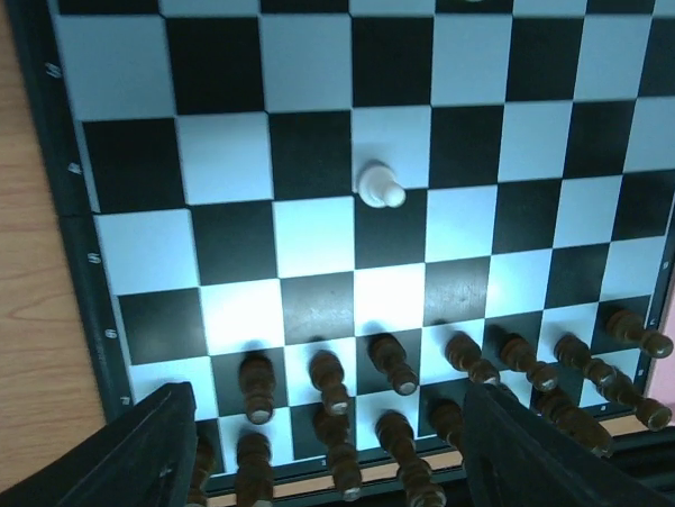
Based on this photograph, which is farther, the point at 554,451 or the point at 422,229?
the point at 422,229

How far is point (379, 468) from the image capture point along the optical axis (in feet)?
0.779

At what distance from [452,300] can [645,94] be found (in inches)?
4.74

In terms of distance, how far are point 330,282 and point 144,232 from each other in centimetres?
7.5

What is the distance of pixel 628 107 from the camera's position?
18.9 centimetres

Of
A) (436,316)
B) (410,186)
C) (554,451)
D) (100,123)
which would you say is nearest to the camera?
(554,451)

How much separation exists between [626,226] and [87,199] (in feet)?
0.764

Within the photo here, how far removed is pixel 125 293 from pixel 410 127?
127 mm

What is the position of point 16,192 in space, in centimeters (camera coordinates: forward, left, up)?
(16.1, 12.1, 2.3)

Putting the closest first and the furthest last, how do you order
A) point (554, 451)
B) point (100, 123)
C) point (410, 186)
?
1. point (554, 451)
2. point (100, 123)
3. point (410, 186)

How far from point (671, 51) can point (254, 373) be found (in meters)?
0.220

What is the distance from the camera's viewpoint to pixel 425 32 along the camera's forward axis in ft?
0.524

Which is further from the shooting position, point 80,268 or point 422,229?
point 422,229

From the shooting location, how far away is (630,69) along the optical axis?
0.601ft

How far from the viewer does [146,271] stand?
6.51 inches

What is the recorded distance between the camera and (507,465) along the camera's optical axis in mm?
73

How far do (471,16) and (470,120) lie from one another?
1.47 inches

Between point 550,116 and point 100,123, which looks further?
point 550,116

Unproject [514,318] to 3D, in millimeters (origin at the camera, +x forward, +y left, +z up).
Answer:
(212, -85, -31)

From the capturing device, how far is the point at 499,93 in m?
0.173

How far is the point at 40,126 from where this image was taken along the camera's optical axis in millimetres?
143

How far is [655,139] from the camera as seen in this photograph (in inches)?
7.77

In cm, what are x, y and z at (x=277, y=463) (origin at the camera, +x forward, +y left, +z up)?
(20.8, 2.8, -10.0)
